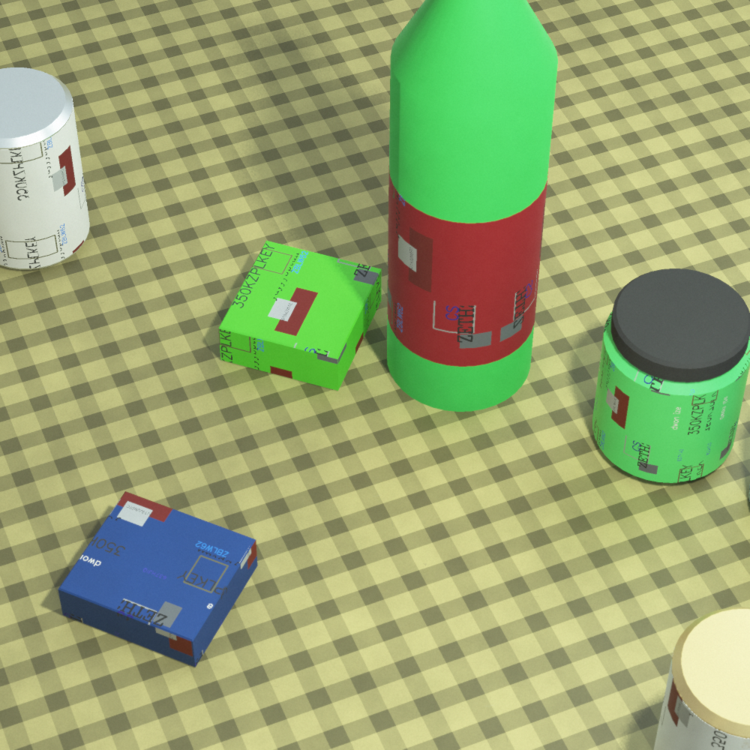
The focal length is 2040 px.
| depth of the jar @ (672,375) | 4 feet |
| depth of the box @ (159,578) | 4 feet |
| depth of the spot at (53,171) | 4 feet |
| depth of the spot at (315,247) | 4 feet |
